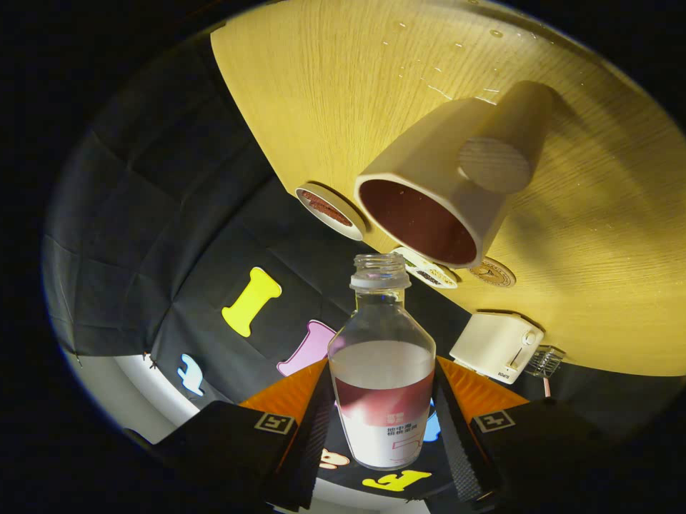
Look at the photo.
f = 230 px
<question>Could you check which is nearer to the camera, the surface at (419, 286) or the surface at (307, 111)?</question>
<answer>the surface at (307, 111)</answer>
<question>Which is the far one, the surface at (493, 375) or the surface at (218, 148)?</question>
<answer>the surface at (218, 148)</answer>
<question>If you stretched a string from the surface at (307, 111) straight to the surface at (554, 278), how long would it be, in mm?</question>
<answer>440 millimeters</answer>
